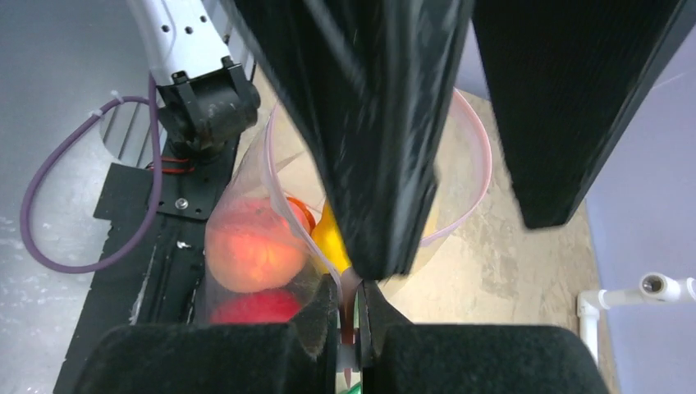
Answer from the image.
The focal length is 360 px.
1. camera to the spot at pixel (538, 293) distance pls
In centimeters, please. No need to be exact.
Its depth is about 61 cm.
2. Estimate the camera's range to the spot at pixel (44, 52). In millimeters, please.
It's roughly 406 mm from the lens.
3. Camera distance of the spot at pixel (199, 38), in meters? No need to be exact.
0.31 m from the camera.
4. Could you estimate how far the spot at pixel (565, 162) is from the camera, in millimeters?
The depth is 84 mm.
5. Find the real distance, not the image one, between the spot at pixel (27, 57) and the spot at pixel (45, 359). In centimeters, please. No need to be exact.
Looks like 33 cm.
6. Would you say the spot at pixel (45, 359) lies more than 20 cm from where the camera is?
yes
